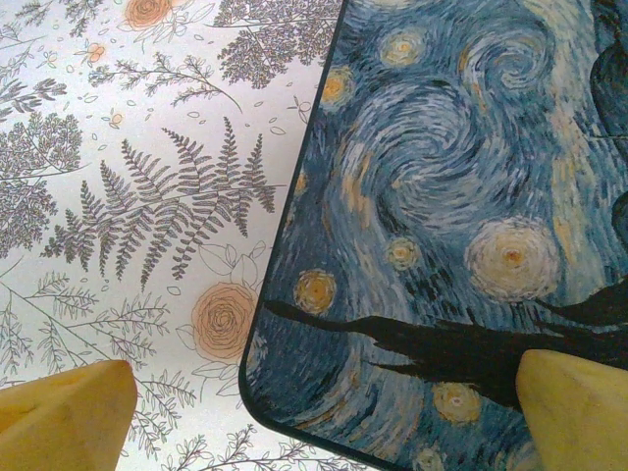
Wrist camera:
Along the viewing direction, how far away is the surface at (236,77)? (Unit: mm) Roughly is fine. Leave out the unit.
=> 239
If I'm looking through this camera, how far away is the surface at (158,364)? (Unit: mm) Roughly is fine. Leave out the unit.
=> 201
how much behind the surface at (569,388) is the surface at (210,314)
(Unit: mm) Roughly is fine. Leave out the unit.
=> 126
Is the surface at (560,311) out past 130 mm from the camera?
=> No.
What distance separates the surface at (540,273) from the camera? (Unit: mm) Roughly is fine. Leave out the unit.
=> 99
